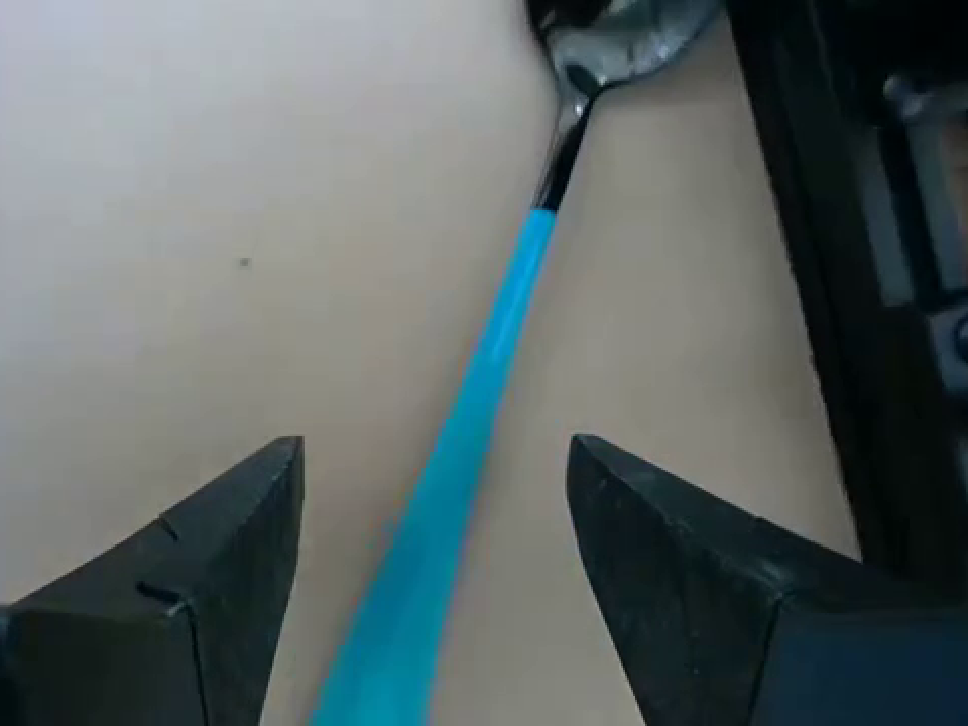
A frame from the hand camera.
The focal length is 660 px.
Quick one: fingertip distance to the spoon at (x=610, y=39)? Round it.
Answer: 9 cm
